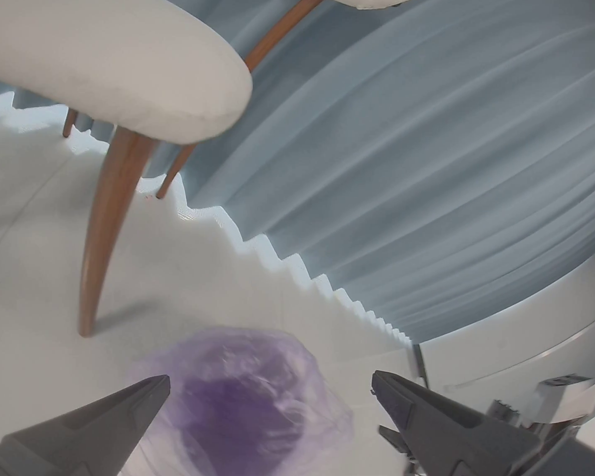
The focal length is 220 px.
1. Please tell me whether the spot at pixel (258, 122) or the spot at pixel (207, 265) is farther from the camera.
the spot at pixel (207, 265)
2. I'm trying to figure out if the spot at pixel (160, 159) or the spot at pixel (213, 192) is closer to the camera. Which?
the spot at pixel (160, 159)
3. Roughly how far is the spot at pixel (326, 295) from the spot at pixel (258, 122) in the actual scene? Answer in centimetres.
82.0 centimeters
